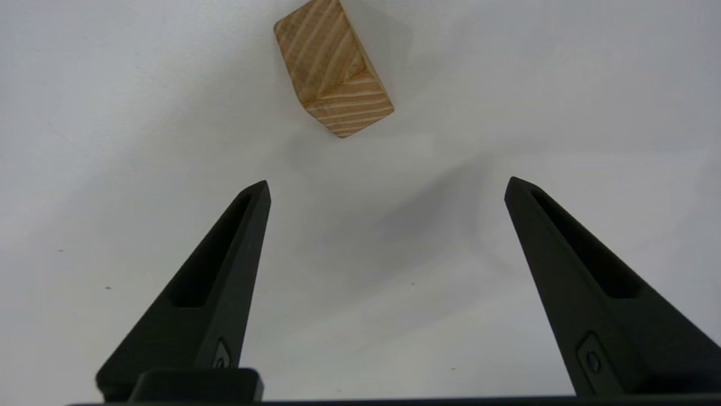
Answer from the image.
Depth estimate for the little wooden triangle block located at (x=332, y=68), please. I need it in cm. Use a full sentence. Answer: Seen from the camera, the little wooden triangle block located at (x=332, y=68) lies at a depth of 11.5 centimeters.
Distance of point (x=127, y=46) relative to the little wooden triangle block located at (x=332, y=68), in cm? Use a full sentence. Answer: The little wooden triangle block located at (x=332, y=68) and point (x=127, y=46) are 7.8 centimeters apart.
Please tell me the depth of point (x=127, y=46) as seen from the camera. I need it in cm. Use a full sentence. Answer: Measured from the camera, point (x=127, y=46) is 12.9 centimeters away.
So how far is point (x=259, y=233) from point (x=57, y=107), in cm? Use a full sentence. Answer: In the real scene, point (x=259, y=233) and point (x=57, y=107) are separated by 10.5 centimeters, point to point.
